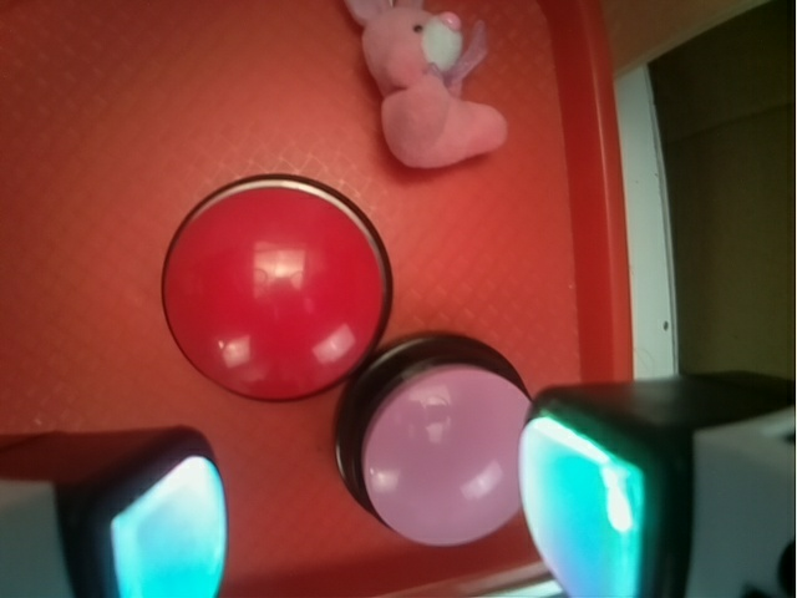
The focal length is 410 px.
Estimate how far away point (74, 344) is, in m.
0.156
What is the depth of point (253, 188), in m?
0.135
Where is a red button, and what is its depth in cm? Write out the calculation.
Position in the image: (275, 290)
Edge pixels: (162, 288), (391, 288)
Span in the image = 391 - 162 = 229 px
Real span: about 7.8 cm
Distance from the camera = focal length * real span / span in the image = 410 * 7.8 / 229 = 14.0 cm
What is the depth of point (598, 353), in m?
0.188
